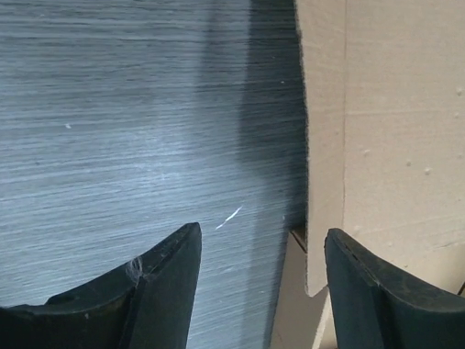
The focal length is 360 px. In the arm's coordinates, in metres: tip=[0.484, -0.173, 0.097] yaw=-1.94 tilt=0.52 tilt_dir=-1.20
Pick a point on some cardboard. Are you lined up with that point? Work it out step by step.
Cardboard: at (430, 60)
Spot straight below the gripper: (208, 151)
Gap right in the picture ≈ 0.136 m
Gap up in the picture ≈ 0.046 m
Picture right, in the arm's axes = (cos(yaw), sin(yaw)) = (cos(-1.94), sin(-1.94)) = (-0.361, -0.933)
Picture up, in the arm's axes = (-sin(yaw), cos(yaw)) = (0.933, -0.361)
Move = gap right * picture right + gap up * picture up = 0.136 * (-0.361, -0.933) + 0.046 * (0.933, -0.361) = (-0.006, -0.143) m
Goal = tip + move = (0.484, -0.173) + (-0.006, -0.143) = (0.478, -0.316) m
Distance to move = sqrt((-0.006)^2 + (-0.143)^2) = 0.143 m
Lined up (within 0.02 m)? 0.143 >= 0.02, so no
